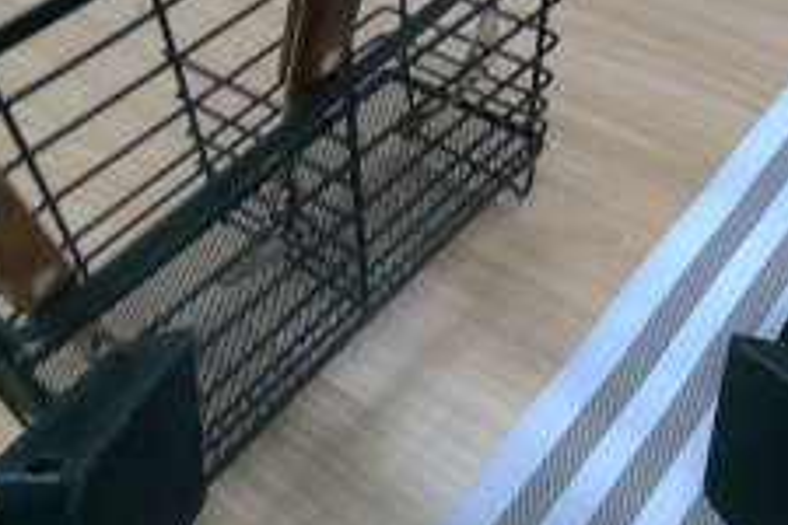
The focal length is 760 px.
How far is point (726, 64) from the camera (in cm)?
37.2
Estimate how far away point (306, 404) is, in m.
0.272
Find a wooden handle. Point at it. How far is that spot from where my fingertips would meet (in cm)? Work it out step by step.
Where the fingertips would meet: pixel (440, 390), depth ≈ 11.2 cm
Wooden handle: pixel (334, 1), depth ≈ 15.1 cm
Ahead = object depth - fingertip depth = 15.1 - 11.2 = 3.9 cm
Right of the fingertips ≈ -1.8 cm
Down from the fingertips ≈ -7.5 cm
Total distance = √(ahead² + right² + down²) = √(3.9² + (-1.8)² + (-7.5)²) = 8.6 cm
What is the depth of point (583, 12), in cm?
40.6
